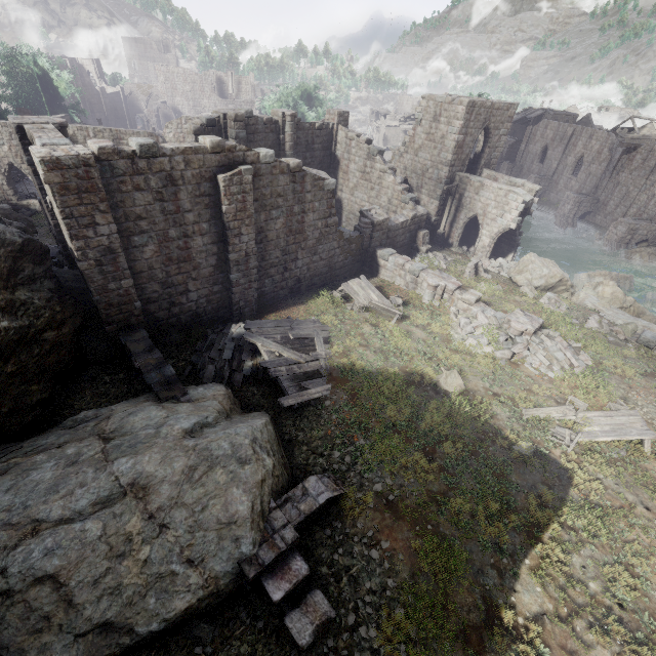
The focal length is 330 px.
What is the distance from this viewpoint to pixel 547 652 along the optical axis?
6531 mm

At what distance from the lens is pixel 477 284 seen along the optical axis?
65.5ft

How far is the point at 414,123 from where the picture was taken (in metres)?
25.9

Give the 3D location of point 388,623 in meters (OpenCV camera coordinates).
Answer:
(1.27, 6.15, 6.82)

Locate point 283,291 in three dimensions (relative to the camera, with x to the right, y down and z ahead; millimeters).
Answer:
(-2385, -1947, 17547)

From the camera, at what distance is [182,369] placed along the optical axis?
12.9 metres

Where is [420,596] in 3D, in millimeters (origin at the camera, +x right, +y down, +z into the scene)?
(2012, 5813, 7113)

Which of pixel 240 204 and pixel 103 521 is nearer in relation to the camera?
pixel 103 521

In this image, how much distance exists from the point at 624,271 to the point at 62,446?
43.8 m

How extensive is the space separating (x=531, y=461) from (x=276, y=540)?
7.94 metres

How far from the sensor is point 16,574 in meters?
6.20

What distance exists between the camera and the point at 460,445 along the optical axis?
10.4 m

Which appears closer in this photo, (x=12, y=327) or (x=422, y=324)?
(x=12, y=327)

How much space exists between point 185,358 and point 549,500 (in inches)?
522

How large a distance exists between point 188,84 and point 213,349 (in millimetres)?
83563

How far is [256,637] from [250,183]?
1343 cm

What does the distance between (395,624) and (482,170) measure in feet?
97.3

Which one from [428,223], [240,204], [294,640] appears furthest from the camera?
[428,223]

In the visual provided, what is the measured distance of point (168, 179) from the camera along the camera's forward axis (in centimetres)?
1116

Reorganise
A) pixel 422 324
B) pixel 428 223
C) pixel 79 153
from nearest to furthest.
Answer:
1. pixel 79 153
2. pixel 422 324
3. pixel 428 223

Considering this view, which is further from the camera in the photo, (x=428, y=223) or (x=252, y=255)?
(x=428, y=223)

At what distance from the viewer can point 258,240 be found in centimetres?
1484

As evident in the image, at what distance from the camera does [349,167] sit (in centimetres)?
2580
